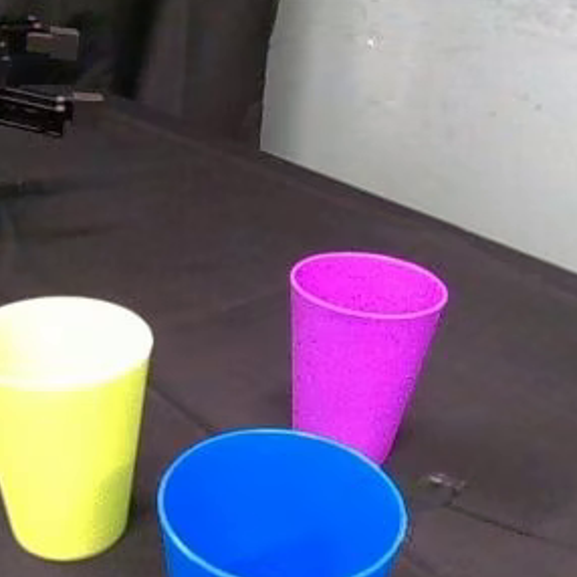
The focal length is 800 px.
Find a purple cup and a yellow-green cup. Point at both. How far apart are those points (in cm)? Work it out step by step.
Purple cup: at (364, 345), depth ≈ 30.0 cm
Yellow-green cup: at (57, 424), depth ≈ 24.8 cm
Gap in the image plane ≈ 10.8 cm
Depth gap = 30.0 - 24.8 = 5.2 cm
Distance = √(gap in the image plane² + depth gap²) = √(10.8² + 5.2²) = 12.0 cm
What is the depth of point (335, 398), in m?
0.32
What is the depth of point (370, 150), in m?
1.01
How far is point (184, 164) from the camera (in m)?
0.72
